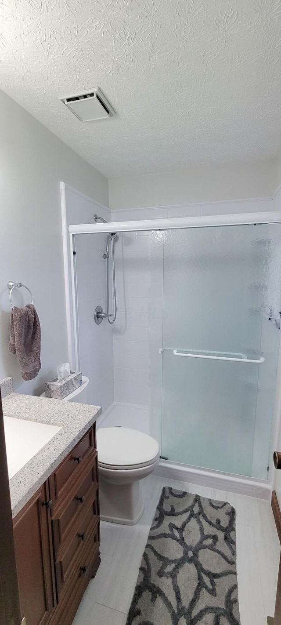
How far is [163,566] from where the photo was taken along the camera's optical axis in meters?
1.37

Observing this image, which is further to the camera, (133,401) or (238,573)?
(133,401)

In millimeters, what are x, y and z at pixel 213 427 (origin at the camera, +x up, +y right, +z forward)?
(-859, 547, 2021)

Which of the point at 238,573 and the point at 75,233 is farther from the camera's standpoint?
the point at 75,233

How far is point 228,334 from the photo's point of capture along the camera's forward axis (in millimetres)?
1943

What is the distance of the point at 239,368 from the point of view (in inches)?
76.2

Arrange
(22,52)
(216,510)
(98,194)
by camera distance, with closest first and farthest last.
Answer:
(22,52)
(216,510)
(98,194)

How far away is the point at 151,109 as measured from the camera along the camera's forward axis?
144cm

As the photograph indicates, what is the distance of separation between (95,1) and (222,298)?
1.58 metres

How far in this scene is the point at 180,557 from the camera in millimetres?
1418

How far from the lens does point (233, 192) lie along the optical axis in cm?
225

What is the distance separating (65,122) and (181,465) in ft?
7.84

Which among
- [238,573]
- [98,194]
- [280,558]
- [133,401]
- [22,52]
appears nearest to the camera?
[280,558]

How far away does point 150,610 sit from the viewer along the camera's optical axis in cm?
119

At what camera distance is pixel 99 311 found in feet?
8.25

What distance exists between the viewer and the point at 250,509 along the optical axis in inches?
68.3

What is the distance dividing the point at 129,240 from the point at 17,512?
91.5 inches

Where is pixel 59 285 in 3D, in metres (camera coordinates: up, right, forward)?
(0.18, -0.55, 1.84)

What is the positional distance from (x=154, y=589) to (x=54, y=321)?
1.49 metres

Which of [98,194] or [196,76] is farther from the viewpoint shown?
[98,194]

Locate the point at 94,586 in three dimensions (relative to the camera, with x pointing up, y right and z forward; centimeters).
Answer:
(-131, -22, 129)

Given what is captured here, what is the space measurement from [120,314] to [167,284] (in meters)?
0.94

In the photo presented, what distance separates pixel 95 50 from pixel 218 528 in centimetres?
243
